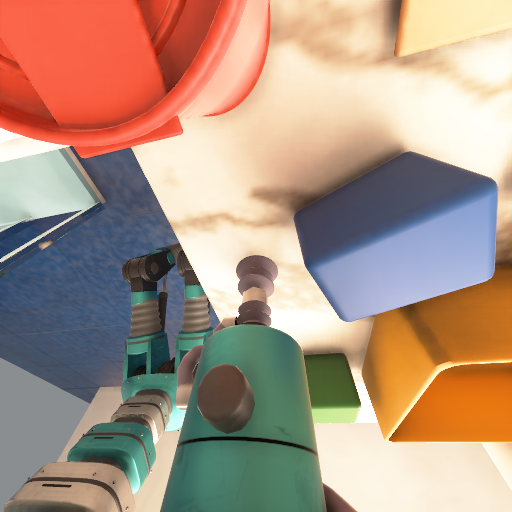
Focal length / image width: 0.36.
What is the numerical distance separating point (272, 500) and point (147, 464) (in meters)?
0.581

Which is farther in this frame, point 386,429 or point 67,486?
point 67,486

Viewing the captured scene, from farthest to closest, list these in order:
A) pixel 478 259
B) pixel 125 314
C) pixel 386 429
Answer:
pixel 125 314, pixel 386 429, pixel 478 259

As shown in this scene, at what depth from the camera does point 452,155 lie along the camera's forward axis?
0.079 meters

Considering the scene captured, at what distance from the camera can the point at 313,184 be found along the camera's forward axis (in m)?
0.088

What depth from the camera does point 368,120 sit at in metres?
0.074

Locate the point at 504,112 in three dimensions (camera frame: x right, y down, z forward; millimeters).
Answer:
(87, -50, 71)

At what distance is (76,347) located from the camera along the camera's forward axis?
1.974m

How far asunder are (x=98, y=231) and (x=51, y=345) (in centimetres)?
170.8

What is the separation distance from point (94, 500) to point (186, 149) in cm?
52.3

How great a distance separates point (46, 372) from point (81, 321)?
1446mm

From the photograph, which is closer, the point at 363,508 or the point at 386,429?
the point at 386,429

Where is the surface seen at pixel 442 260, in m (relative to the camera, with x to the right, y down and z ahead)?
(0.057, 0.001, 0.061)

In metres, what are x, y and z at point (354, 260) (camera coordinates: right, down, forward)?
(0.031, 0.001, 0.062)

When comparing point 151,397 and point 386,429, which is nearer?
point 386,429

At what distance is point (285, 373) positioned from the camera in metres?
0.059

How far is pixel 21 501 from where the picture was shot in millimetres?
316

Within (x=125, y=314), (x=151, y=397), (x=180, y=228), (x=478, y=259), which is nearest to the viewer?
(x=478, y=259)

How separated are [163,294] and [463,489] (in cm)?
246.5

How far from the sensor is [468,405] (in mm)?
160

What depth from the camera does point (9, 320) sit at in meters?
1.729

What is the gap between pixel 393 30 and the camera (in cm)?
6.0

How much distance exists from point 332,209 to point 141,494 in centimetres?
284.4
